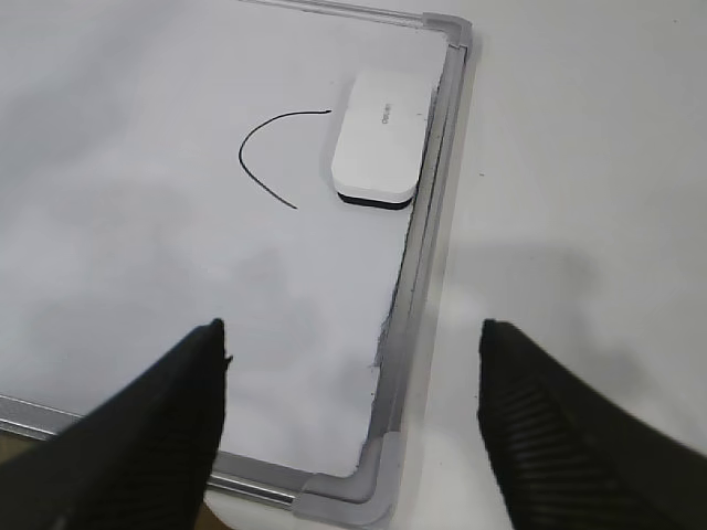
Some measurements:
Please verify whether the lens is less than 30 centimeters from the surface at (291,147). -> no
Checking: how far is the eraser at (381,139) from my camera right now? Reply in plain English. -> Around 38.9 centimeters.
closest to cam between the surface at (425,69) and the surface at (535,283)? Reply in plain English. -> The surface at (535,283) is nearer the lens.
Tell me which of the surface at (12,21) and the surface at (264,117) sits nearer to the lens. Reply in plain English. -> the surface at (264,117)
